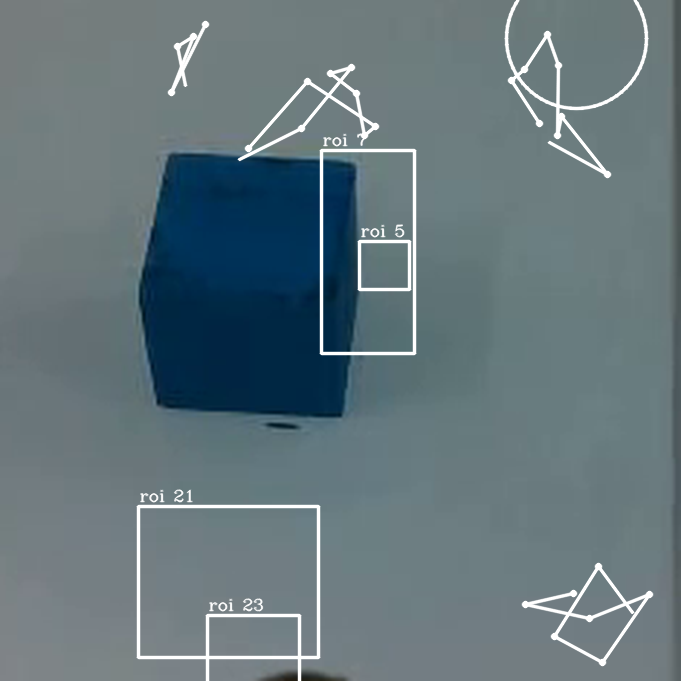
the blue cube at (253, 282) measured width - 0.054 meters
